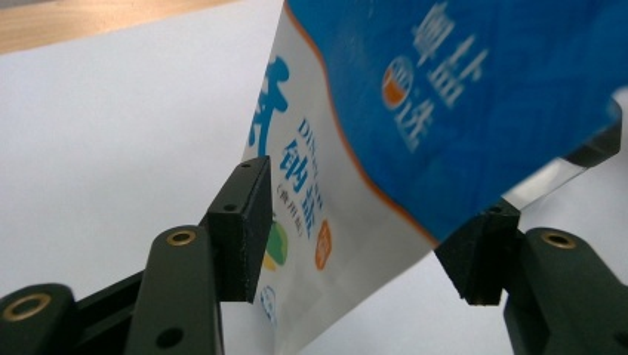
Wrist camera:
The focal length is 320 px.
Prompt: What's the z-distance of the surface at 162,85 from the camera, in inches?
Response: 10 in

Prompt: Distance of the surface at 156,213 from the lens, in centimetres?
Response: 19 cm

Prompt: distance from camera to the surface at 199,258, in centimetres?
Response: 7 cm

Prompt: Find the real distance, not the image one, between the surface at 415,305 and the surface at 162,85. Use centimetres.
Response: 24 cm

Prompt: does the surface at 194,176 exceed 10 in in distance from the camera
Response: nope

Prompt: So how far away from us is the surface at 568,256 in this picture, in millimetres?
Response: 64 mm

